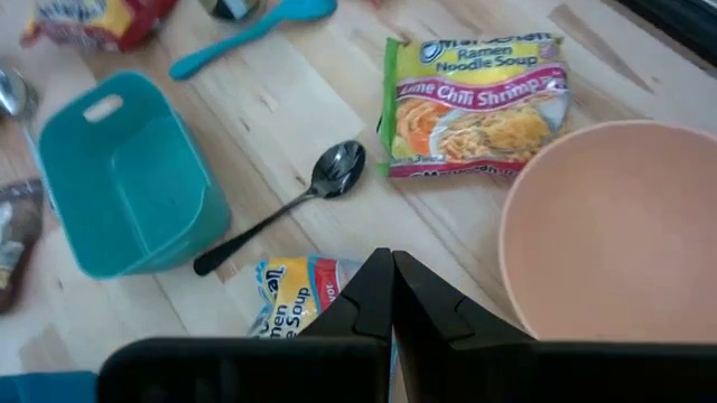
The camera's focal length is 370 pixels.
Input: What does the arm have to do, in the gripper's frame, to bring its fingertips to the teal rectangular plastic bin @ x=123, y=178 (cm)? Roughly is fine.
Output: You'd move 23 cm left, 4 cm down and 22 cm forward.
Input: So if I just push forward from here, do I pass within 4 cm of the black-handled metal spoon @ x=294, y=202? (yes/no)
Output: No.
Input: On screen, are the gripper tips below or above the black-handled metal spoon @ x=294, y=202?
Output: In the frame, the gripper tips are below the black-handled metal spoon @ x=294, y=202.
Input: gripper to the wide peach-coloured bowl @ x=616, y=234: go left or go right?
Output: Hmm, right.
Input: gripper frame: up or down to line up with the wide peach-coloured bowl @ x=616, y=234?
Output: To aim directly at the wide peach-coloured bowl @ x=616, y=234, the end effector must shift, in its own frame, down.
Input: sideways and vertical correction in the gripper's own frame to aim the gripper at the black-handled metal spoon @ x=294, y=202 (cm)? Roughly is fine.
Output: To line the gripper up with the black-handled metal spoon @ x=294, y=202 in its own frame, it should move 6 cm left and 5 cm down.
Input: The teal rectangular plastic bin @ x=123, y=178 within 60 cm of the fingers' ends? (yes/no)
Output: Yes.
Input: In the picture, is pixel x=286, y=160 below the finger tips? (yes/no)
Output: No.
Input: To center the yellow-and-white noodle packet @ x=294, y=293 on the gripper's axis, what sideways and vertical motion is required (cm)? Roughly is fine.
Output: Go 5 cm left and 8 cm down.
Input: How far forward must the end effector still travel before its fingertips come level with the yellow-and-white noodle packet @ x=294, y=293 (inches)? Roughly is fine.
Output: 4 in forward.
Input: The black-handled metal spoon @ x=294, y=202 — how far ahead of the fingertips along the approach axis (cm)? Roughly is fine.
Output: I'd say 19 cm.
